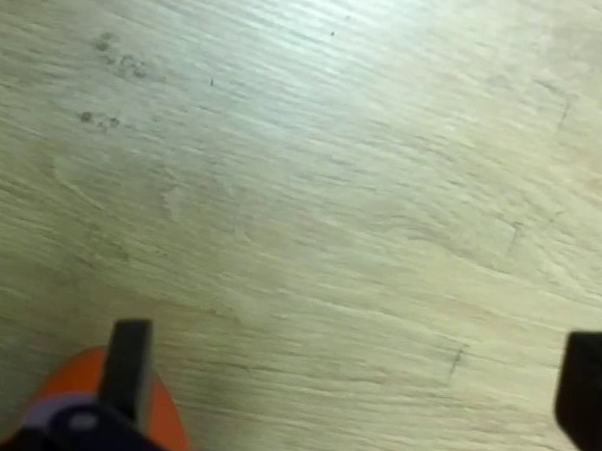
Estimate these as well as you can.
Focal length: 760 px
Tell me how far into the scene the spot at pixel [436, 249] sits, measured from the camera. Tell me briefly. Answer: About 36.2 cm.
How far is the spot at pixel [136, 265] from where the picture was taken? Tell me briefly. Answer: 33.5 cm from the camera.
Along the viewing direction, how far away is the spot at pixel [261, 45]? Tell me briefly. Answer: 33.2 cm.
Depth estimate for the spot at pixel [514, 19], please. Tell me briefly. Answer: Approximately 35.4 cm.
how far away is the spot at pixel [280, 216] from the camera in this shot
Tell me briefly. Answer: 34.4 cm, roughly.
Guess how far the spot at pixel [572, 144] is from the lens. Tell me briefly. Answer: About 36.7 cm from the camera.
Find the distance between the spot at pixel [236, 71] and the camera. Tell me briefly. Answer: 33.2 cm from the camera.
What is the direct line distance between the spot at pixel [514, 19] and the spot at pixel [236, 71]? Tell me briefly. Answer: Approximately 12.3 cm.
